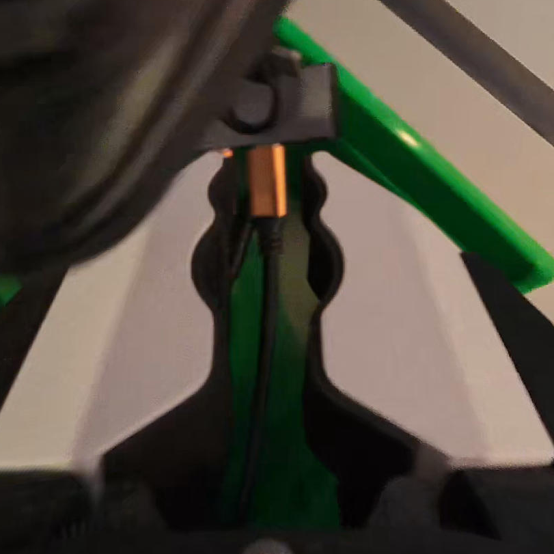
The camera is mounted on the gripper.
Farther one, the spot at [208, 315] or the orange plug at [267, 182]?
The orange plug at [267, 182].
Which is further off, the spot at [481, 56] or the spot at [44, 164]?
The spot at [481, 56].
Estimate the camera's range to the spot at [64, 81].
Around 4.2 cm.
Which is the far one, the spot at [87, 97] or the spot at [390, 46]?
The spot at [390, 46].
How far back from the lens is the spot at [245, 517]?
Around 20.5 cm.
